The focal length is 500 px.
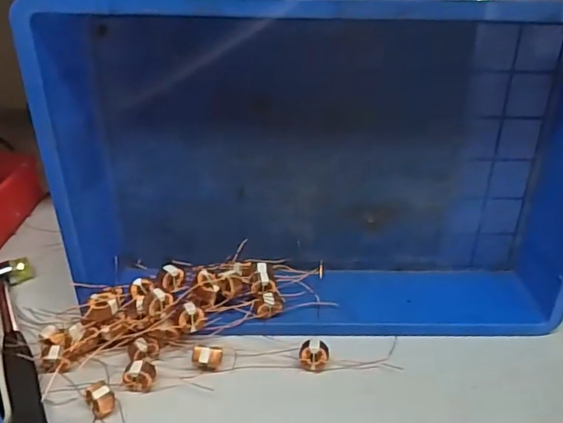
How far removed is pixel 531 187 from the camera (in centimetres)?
45.5

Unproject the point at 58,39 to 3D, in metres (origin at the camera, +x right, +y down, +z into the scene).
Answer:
(-0.162, -0.126, 0.367)

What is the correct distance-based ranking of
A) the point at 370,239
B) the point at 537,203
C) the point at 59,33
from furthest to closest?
the point at 370,239 → the point at 537,203 → the point at 59,33

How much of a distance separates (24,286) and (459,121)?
45.4cm

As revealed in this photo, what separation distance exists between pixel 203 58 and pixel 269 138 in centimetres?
8.8

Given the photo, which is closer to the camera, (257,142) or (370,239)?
(257,142)

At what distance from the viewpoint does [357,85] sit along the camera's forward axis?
0.42 metres

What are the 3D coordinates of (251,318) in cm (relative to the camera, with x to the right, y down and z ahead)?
(-2.7, 9.7, 46.3)

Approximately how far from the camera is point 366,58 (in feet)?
1.35

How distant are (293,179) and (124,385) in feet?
0.74

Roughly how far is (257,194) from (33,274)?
254 millimetres

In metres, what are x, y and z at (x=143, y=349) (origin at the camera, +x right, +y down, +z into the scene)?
(-0.118, 0.117, 0.436)

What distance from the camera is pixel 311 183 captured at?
0.47 metres

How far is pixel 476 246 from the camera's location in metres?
0.50

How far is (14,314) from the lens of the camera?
0.47 meters

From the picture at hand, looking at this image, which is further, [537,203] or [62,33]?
[537,203]

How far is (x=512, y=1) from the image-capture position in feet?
1.02

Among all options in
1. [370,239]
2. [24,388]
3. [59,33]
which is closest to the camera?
[59,33]

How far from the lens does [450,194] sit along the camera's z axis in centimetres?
46.6

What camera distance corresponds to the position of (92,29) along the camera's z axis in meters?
0.41

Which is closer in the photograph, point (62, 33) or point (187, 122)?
point (62, 33)

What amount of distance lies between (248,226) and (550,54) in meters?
0.30

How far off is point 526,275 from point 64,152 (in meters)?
0.42
